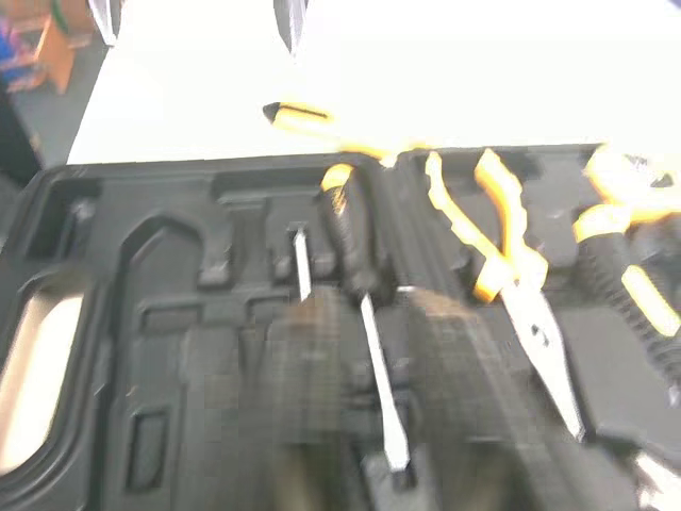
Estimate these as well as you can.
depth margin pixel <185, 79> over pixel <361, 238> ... 113 mm.
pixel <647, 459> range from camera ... 151 mm.
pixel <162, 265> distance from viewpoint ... 208 mm.
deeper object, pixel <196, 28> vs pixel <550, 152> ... Pixel <196, 28>.
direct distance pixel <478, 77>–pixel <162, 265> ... 294 mm.
